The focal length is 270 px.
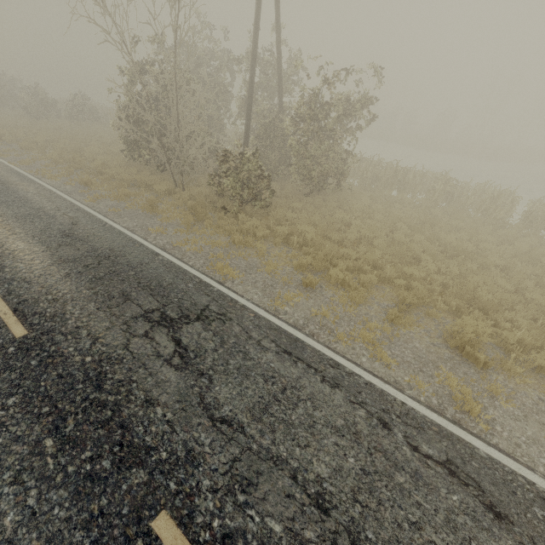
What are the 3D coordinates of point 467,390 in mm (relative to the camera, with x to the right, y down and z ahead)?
(3692, 2228, 5148)

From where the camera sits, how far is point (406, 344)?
6199mm

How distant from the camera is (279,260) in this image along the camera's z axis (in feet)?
28.7

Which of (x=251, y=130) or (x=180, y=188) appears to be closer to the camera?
(x=180, y=188)

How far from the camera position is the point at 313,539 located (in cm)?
309

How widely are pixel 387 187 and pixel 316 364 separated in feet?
48.0

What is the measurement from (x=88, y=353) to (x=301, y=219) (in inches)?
352

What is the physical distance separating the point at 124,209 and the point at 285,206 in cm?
671

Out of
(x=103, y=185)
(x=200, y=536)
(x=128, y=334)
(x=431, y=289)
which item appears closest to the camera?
(x=200, y=536)

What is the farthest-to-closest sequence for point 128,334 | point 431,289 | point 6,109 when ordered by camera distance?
point 6,109 → point 431,289 → point 128,334

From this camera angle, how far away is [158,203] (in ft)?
38.5

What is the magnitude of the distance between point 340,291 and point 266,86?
14372mm

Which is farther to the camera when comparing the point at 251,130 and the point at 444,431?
the point at 251,130

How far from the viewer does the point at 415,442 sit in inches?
165

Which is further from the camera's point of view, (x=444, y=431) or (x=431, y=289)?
(x=431, y=289)

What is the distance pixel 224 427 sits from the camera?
13.1 ft

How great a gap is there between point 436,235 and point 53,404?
13.4 m

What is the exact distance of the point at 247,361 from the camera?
508cm

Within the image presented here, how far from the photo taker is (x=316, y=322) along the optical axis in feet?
21.3

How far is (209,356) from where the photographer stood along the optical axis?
199 inches

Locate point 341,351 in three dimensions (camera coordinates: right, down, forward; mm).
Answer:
(1449, 1665, 5762)

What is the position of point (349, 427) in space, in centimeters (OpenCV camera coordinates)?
(120, 242, 424)

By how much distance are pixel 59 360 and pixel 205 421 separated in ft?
9.15
